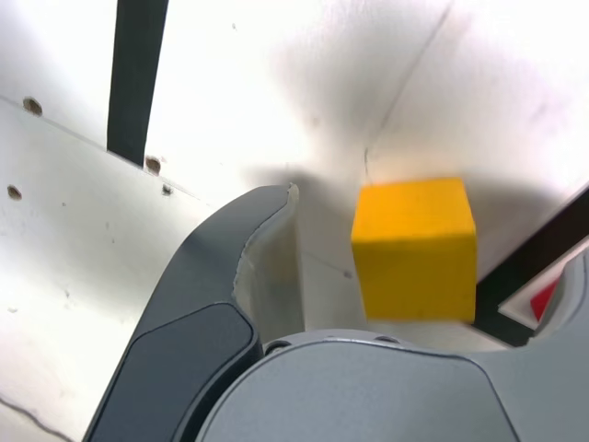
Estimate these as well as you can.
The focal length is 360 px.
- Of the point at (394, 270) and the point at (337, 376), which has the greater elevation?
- The point at (337, 376).
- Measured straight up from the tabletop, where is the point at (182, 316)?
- 9.7 centimeters.
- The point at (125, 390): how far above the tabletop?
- 11.4 centimeters.
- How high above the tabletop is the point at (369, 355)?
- 10.3 centimeters.
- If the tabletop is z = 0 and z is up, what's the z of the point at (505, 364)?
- 10.1 centimeters.
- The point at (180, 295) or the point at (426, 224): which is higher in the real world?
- The point at (180, 295).
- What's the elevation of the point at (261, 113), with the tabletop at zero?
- 0.0 centimeters.
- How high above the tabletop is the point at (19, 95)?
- 0.0 centimeters.
